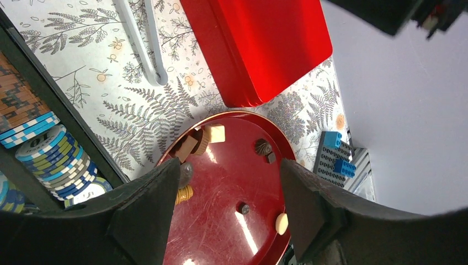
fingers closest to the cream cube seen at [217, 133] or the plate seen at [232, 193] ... The cream cube
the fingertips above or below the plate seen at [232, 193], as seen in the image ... Above
